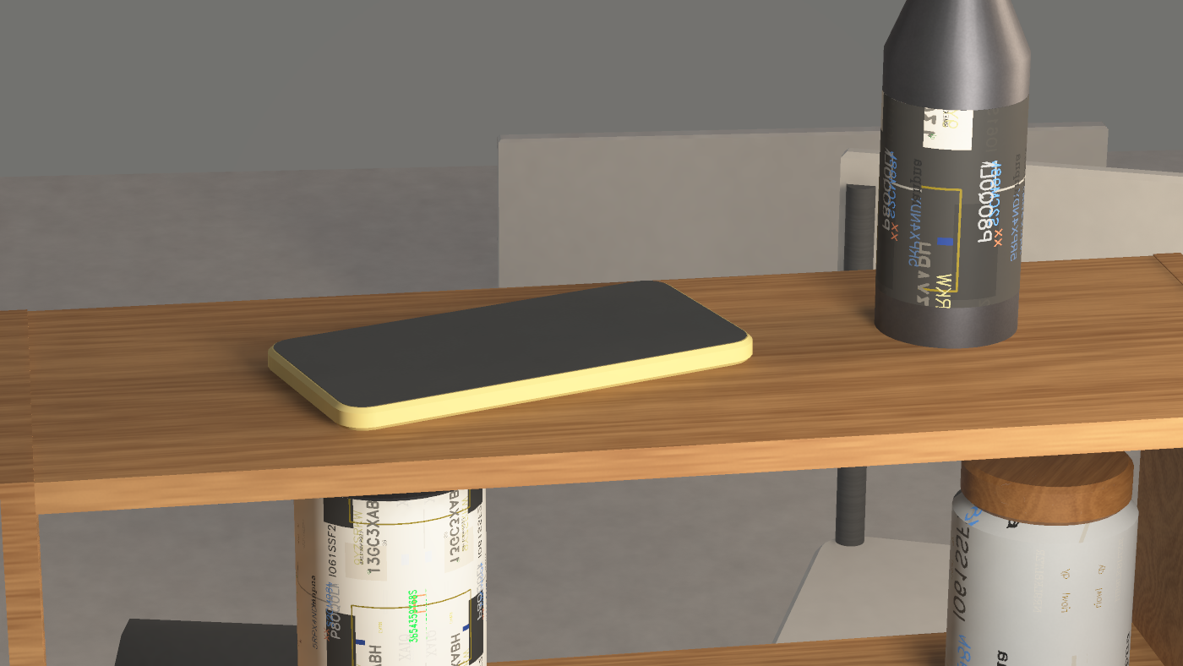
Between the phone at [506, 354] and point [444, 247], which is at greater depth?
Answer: Point [444, 247].
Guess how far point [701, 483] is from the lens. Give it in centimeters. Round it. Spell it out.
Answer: Four hundred seventy centimetres.
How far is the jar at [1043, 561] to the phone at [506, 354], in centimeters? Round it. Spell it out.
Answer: Twenty-one centimetres.
